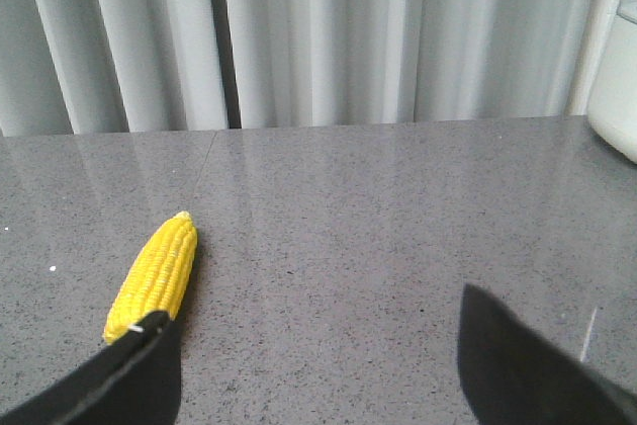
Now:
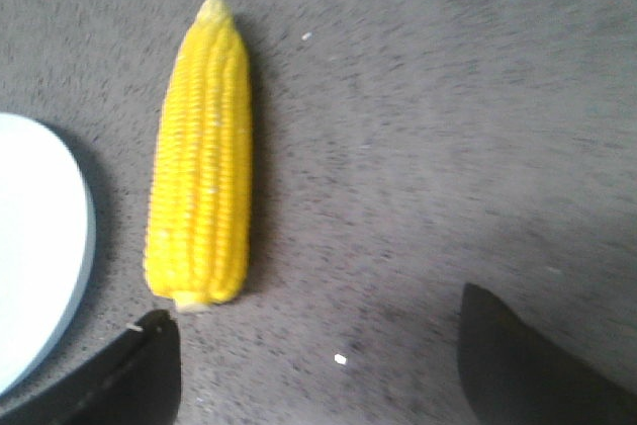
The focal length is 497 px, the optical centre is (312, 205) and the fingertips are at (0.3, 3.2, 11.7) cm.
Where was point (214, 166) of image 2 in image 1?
[168, 272]
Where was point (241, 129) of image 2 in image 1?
[186, 265]
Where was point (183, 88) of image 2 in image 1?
[158, 239]
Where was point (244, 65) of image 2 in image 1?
[195, 241]
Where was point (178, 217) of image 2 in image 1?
[139, 289]
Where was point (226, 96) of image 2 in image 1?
[183, 247]
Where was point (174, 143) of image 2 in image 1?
[146, 259]
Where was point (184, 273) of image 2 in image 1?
[136, 315]
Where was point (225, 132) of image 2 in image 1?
[178, 261]
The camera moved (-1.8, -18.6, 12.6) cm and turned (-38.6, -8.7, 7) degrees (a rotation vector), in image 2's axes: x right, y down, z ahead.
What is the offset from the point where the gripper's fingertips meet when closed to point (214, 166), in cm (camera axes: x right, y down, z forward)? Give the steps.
Same point in image 1: (168, 272)
Lens distortion: small
Without the rotation = (168, 272) rotated by (38.6, 8.7, -7) degrees = (223, -73)
Parallax in y = -73 - 166 = -239 px
Pixels from centre = -73 - 205 = -278 px
Depth = (focal length × move down - pixels from centre × move ahead) / parallax = (497 × (-18.6) - (-278) × 12.6) / (-239) = (-9244.2 - (-3502.8)) / (-239) = -5741.4 / (-239) = 24.0 cm
Right of the camera = (x - centre x) × depth / focal length = (214 - 312) × 24.0 / 497 = -4.7 cm
Down from the camera = (y - centre y) × depth / focal length = (166 - 205) × 24.0 / 497 = -1.9 cm
From the fingertips = (right, down, depth) - fingertips = (-4.7, -1.9, 24.0) - (0.3, 3.2, 11.7) = (-5.0, -5.1, 12.3) cm
Between the fingers? no
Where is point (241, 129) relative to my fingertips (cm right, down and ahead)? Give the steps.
Same point in image 1: (186, 265)
Lens distortion: small
Without the rotation = (186, 265) rotated by (38.6, 8.7, -7) degrees = (240, -85)
Parallax in y = -85 - 129 = -214 px
Pixels from centre = -85 - 205 = -290 px
Depth = (focal length × move down - pixels from centre × move ahead) / parallax = (497 × (-18.6) - (-290) × 12.6) / (-214) = (-9244.2 - (-3654)) / (-214) = -5590.2 / (-214) = 26.1 cm
Right of the camera = (x - centre x) × depth / focal length = (241 - 312) × 26.1 / 497 = -3.7 cm
Down from the camera = (y - centre y) × depth / focal length = (129 - 205) × 26.1 / 497 = -4.0 cm
From the fingertips = (right, down, depth) - fingertips = (-3.7, -4.0, 26.1) - (0.3, 3.2, 11.7) = (-4.0, -7.2, 14.4) cm
Between the fingers? no
